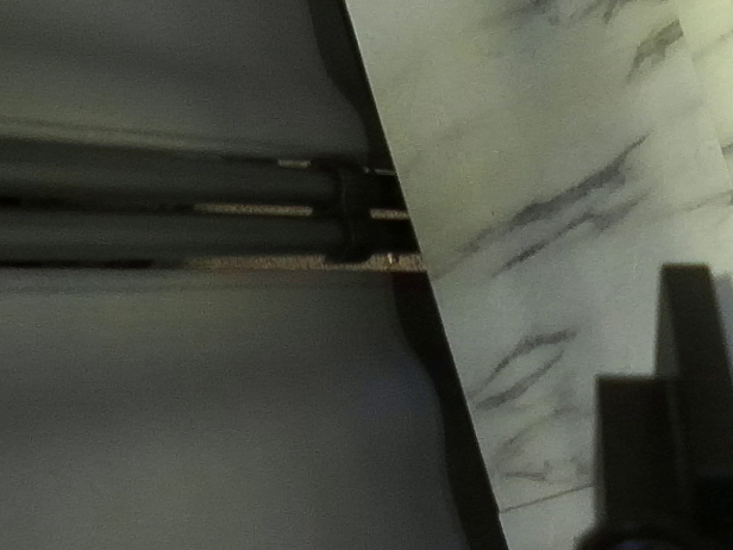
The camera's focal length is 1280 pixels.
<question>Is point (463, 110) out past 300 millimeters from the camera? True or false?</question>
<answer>true</answer>
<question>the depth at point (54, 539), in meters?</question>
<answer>0.435 meters or so.</answer>
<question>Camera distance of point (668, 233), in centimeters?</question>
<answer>54.0 centimeters or so.</answer>
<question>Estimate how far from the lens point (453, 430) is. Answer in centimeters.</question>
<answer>Point (453, 430) sits about 61.2 centimeters away.</answer>
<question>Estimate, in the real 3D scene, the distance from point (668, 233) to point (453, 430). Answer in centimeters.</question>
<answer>Approximately 14.5 centimeters.</answer>
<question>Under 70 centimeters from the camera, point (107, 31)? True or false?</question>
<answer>true</answer>
